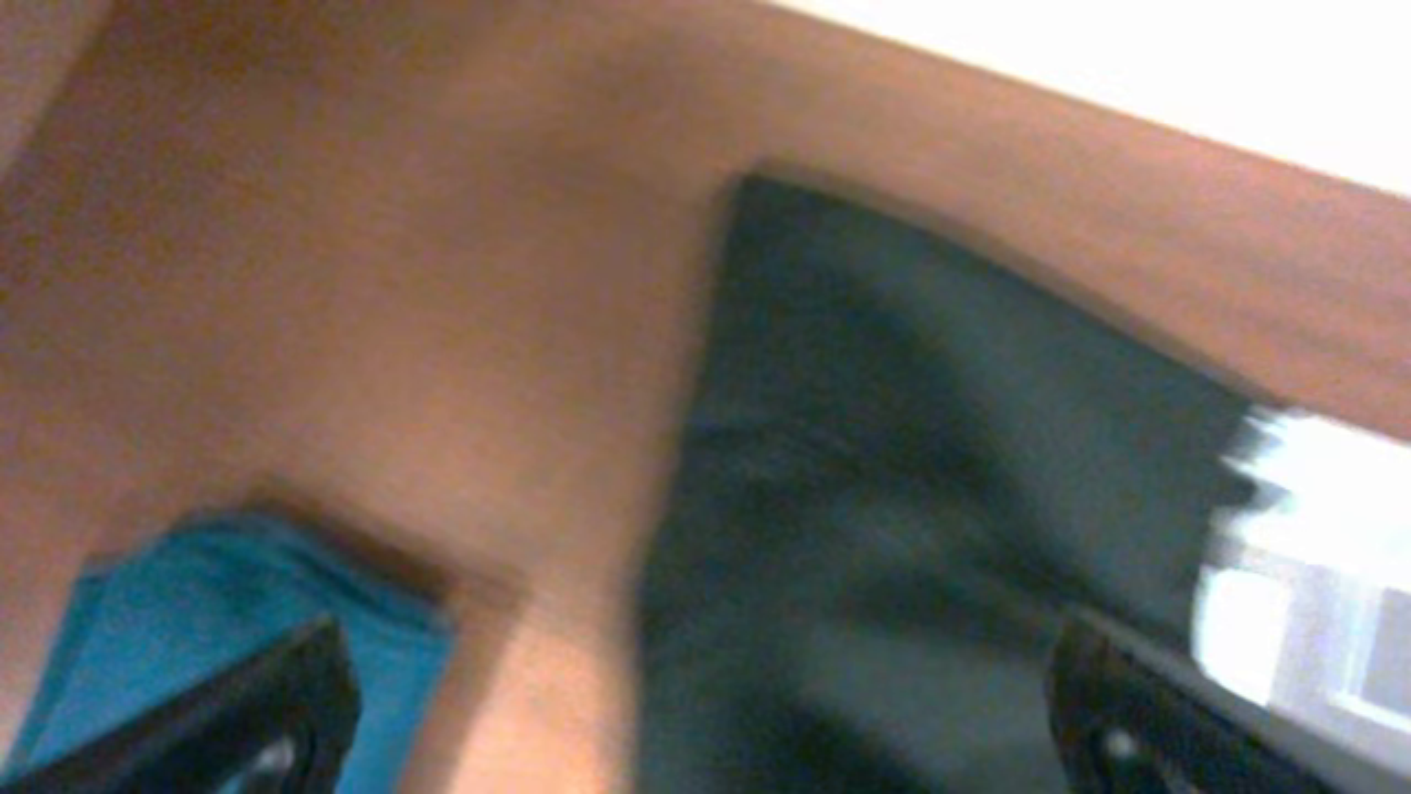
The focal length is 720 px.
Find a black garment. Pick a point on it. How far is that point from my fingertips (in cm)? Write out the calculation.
Where the fingertips would meet: pixel (700, 652), depth ≈ 9.5 cm
Black garment: pixel (953, 475), depth ≈ 38.9 cm
Forward = object depth − fingertip depth = 38.9 − 9.5 = 29.4 cm
Right of the fingertips ≈ 13.5 cm
Down from the fingertips ≈ 0.8 cm
Distance = √(forward² + right² + down²) = √(29.4² + 13.5² + 0.8²) = 32.4 cm
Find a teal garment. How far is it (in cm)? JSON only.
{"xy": [179, 609], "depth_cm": 35.5}
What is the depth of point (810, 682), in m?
0.37
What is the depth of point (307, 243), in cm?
43.9
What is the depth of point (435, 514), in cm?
40.3
